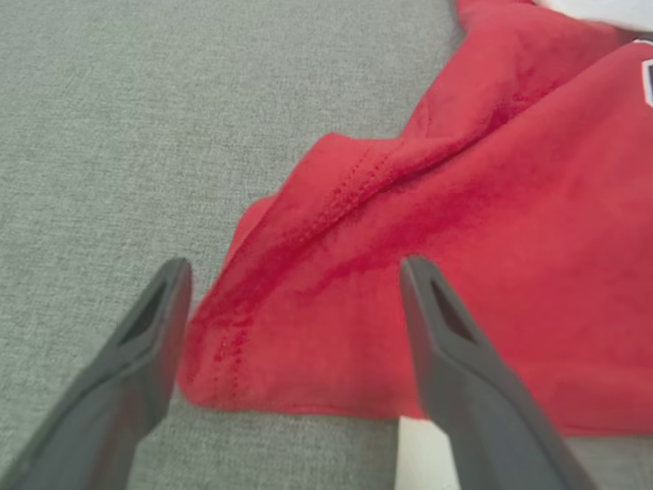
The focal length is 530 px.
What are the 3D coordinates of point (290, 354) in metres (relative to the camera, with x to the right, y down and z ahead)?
(-0.009, 0.028, 0.134)

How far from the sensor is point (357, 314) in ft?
0.471

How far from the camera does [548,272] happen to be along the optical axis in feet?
0.517

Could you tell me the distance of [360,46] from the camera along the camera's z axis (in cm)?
25.8

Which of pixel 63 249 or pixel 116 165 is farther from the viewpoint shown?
pixel 116 165

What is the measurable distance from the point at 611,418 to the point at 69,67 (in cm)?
24.9

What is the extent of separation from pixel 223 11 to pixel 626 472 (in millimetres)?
272

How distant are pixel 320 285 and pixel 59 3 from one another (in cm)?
24.7

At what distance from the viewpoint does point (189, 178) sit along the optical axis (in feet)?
0.604

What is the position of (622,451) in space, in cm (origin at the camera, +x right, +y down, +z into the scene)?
(7.7, 5.4, 13.7)

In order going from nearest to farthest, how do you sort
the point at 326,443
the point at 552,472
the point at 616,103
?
the point at 552,472 → the point at 326,443 → the point at 616,103

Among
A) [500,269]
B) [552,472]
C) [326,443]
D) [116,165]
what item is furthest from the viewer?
[116,165]

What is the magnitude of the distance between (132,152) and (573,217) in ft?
0.511

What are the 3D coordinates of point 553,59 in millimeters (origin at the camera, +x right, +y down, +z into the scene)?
(93, -76, 219)

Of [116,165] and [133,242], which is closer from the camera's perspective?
[133,242]

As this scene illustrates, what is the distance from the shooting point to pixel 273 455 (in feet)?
0.422

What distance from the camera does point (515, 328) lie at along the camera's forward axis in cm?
14.8

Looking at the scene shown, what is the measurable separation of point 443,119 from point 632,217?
0.223 ft

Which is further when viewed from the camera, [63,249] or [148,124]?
[148,124]

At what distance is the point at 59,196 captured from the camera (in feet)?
0.572

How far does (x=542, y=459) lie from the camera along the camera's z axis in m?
0.067

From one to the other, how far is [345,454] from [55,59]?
0.218 metres

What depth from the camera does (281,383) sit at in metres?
0.131
